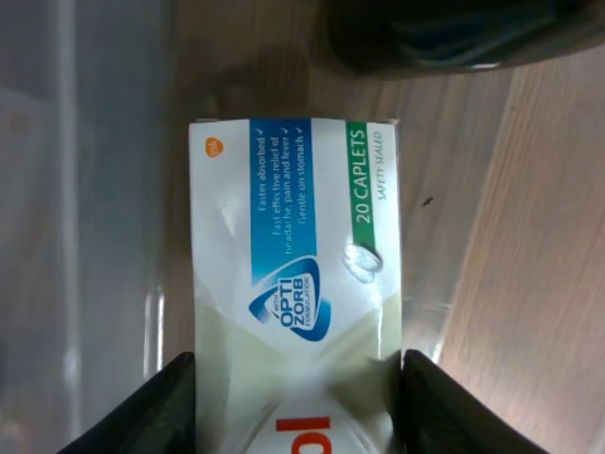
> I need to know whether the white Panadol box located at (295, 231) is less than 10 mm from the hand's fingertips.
No.
